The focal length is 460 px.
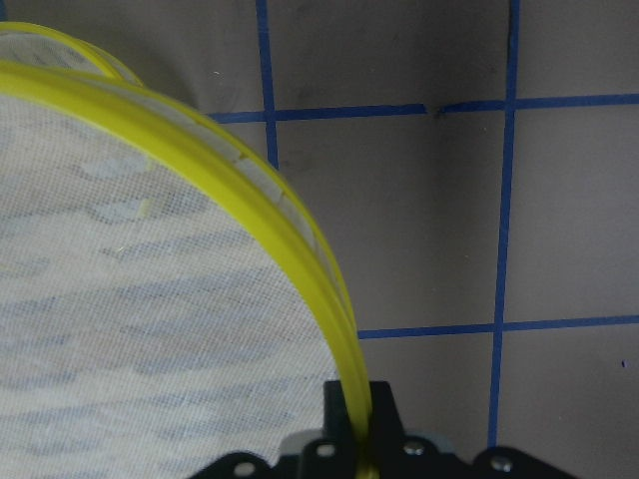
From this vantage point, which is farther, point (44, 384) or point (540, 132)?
point (540, 132)

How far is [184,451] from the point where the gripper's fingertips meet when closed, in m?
0.07

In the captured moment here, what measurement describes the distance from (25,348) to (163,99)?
0.10 metres

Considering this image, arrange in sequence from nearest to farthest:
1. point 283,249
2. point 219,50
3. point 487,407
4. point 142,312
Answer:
1. point 283,249
2. point 142,312
3. point 219,50
4. point 487,407

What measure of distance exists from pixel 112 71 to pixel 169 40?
0.244 feet

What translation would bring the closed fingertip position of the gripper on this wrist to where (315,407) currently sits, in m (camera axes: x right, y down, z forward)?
(-0.015, 0.000, 0.003)

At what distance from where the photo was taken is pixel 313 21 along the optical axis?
42.9cm

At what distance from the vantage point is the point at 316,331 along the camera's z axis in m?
0.15

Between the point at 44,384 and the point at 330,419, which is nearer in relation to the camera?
the point at 330,419

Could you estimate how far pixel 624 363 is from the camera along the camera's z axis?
0.53 m

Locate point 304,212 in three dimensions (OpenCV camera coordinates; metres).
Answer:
(-0.006, -0.007, 0.139)

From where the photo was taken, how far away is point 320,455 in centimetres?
11.0

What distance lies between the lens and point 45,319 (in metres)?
0.16

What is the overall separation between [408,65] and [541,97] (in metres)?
0.14

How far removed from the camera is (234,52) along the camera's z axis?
0.43 metres

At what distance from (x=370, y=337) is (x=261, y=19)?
1.123ft

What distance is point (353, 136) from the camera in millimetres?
456

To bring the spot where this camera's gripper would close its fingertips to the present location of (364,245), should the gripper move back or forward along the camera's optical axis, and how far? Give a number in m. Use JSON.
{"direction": "forward", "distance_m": 0.325}

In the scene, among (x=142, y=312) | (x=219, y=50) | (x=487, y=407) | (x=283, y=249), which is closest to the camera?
(x=283, y=249)

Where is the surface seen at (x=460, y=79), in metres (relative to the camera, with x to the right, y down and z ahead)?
(0.130, -0.152, 0.445)

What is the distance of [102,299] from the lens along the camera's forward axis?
15.3 cm

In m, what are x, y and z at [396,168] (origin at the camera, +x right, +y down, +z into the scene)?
(0.072, -0.069, 0.465)

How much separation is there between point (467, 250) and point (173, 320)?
0.39 metres

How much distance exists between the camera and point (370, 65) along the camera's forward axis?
43.9 cm

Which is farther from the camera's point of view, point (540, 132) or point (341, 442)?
point (540, 132)

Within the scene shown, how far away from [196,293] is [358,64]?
0.35 metres

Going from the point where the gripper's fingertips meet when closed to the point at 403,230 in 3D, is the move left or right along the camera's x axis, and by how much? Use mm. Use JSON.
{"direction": "right", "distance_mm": 71}
